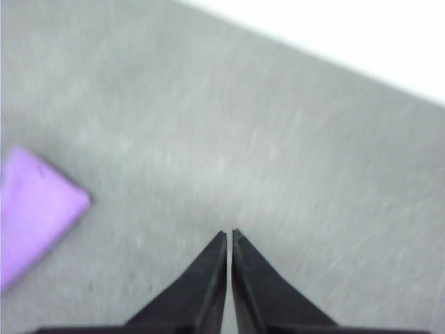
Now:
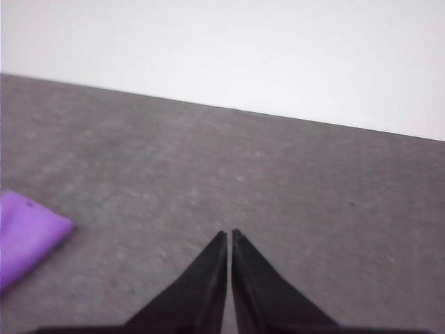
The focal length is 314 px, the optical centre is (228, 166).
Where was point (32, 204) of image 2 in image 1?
[44, 173]
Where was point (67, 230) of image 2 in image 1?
[83, 207]
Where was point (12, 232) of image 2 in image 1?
[23, 204]
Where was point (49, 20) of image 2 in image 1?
out of view
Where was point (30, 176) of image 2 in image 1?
[38, 110]
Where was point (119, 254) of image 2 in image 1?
[138, 236]
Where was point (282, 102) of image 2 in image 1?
[340, 45]
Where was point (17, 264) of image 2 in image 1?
[30, 247]
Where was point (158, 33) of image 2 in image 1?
out of view
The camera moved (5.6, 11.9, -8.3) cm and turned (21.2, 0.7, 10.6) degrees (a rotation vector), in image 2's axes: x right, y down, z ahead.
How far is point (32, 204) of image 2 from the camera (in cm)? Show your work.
Match in image 1: (44, 173)
Lens distortion: small
Without the rotation = (44, 173) rotated by (-21.2, -0.7, -10.6) degrees = (36, 336)
Disparity in y = 336 - 204 = 132 px
Pixels from centre = 336 - 166 = 170 px
Depth = (focal length * move down - pixels from centre * move ahead) / disparity = (314 * 11.9 - 170 * (-8.3)) / 132 = (3736.6 - (-1411)) / 132 = 5147.6 / 132 = 39.0 cm
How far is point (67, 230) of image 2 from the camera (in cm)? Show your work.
Match in image 1: (83, 207)
Lens distortion: small
Without the rotation = (83, 207) rotated by (-21.2, -0.7, -10.6) degrees = (80, 370)
Disparity in y = 370 - 230 = 140 px
Pixels from centre = 370 - 166 = 204 px
Depth = (focal length * move down - pixels from centre * move ahead) / disparity = (314 * 11.9 - 204 * (-8.3)) / 140 = (3736.6 - (-1693.2)) / 140 = 5429.8 / 140 = 38.8 cm
